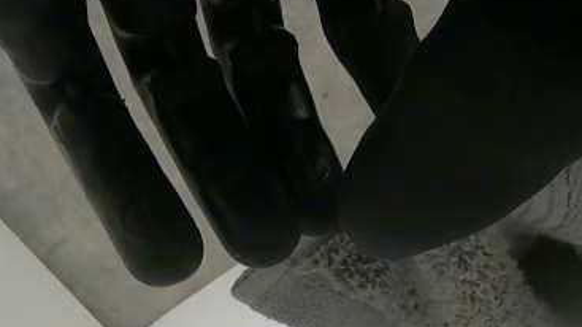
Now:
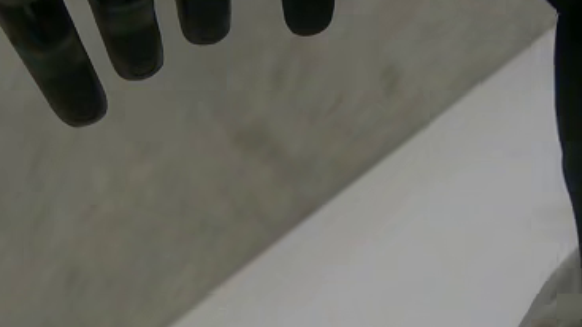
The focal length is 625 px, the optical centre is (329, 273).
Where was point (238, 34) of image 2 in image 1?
out of view
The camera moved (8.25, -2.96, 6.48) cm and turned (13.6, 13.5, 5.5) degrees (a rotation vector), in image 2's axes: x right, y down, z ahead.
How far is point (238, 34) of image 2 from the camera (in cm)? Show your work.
Match in image 1: out of view, so can't triangulate
Estimated depth ≈ 65.2 cm
